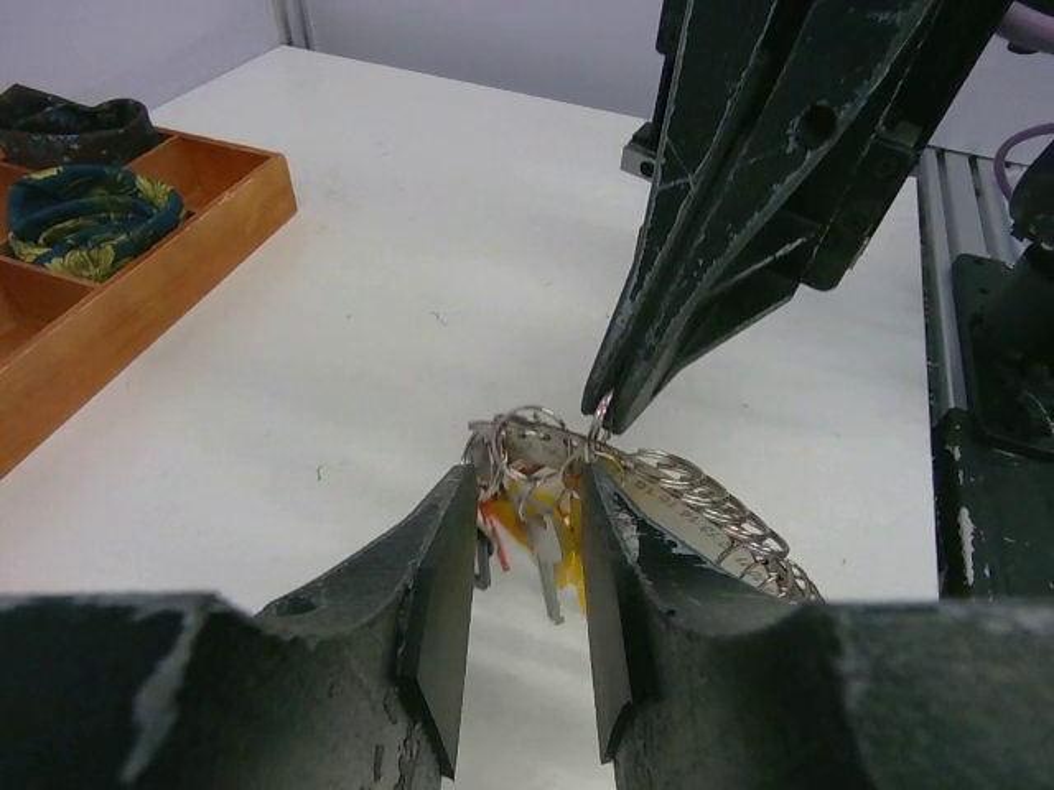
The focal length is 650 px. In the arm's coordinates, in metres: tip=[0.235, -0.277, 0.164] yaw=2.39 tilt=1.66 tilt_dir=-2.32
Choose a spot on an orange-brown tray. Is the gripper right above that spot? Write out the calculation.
Orange-brown tray: at (71, 333)
Spot straight below the gripper: (527, 708)
Gap right in the image ~ -0.243 m
Gap up in the image ~ 0.170 m
Image right, in the arm's axes = (cos(yaw), sin(yaw)) = (cos(2.39), sin(2.39)) = (-0.731, 0.683)
Image up, in the arm's axes = (-sin(yaw), cos(yaw)) = (-0.683, -0.731)
Move = gap right * image right + gap up * image up = -0.243 * (-0.731, 0.683) + 0.170 * (-0.683, -0.731) = (0.062, -0.290) m
Target = tip + move = (0.235, -0.277) + (0.062, -0.290) = (0.297, -0.567) m
Length of the move = sqrt(0.062**2 + (-0.290)**2) = 0.297 m
Lined up (within 0.02 m)? 0.297 >= 0.02, so no
